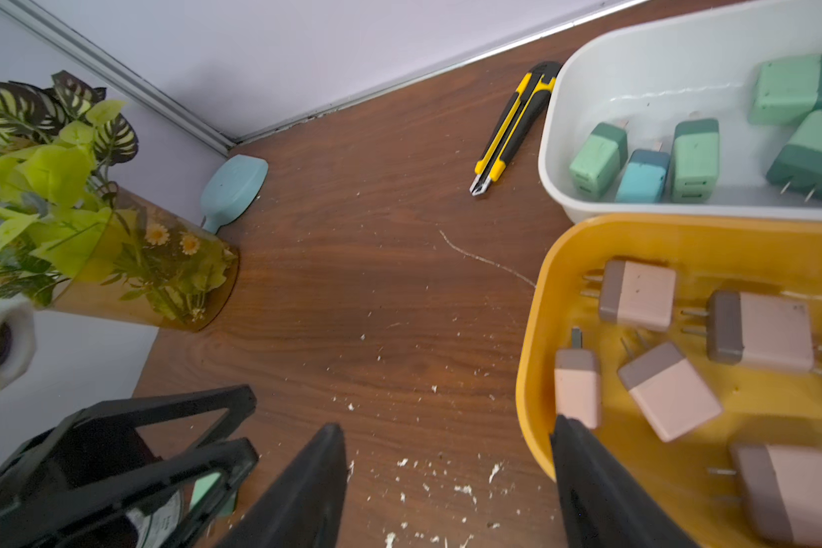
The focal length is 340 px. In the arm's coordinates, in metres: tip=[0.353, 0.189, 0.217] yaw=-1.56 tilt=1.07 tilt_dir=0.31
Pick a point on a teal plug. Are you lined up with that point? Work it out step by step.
Teal plug: at (597, 163)
Spot straight below the gripper: (546, 455)
Gap right in the image ≈ 0.069 m
Gap up in the image ≈ 0.200 m
Image right, in the arm's axes = (cos(yaw), sin(yaw)) = (cos(-1.56), sin(-1.56)) = (0.011, -1.000)
Image up, in the arm's axes = (-sin(yaw), cos(yaw)) = (1.000, 0.011)
Move = gap right * image right + gap up * image up = 0.069 * (0.011, -1.000) + 0.200 * (1.000, 0.011) = (0.201, -0.067) m
Goal = tip + move = (0.353, 0.189) + (0.201, -0.067) = (0.554, 0.122) m
Length of the move = sqrt(0.201^2 + (-0.067)^2) = 0.212 m
Lined up (within 0.02 m)? 0.212 >= 0.02, so no
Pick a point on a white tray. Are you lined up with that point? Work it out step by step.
White tray: at (654, 71)
Spot straight below the gripper: (546, 455)
Gap right in the image ≈ 0.130 m
Gap up in the image ≈ 0.271 m
Image right, in the arm's axes = (cos(yaw), sin(yaw)) = (cos(-1.56), sin(-1.56)) = (0.011, -1.000)
Image up, in the arm's axes = (-sin(yaw), cos(yaw)) = (1.000, 0.011)
Move = gap right * image right + gap up * image up = 0.130 * (0.011, -1.000) + 0.271 * (1.000, 0.011) = (0.272, -0.127) m
Goal = tip + move = (0.353, 0.189) + (0.272, -0.127) = (0.625, 0.062) m
Length of the move = sqrt(0.272^2 + (-0.127)^2) = 0.300 m
Lined up (within 0.02 m)? 0.300 >= 0.02, so no
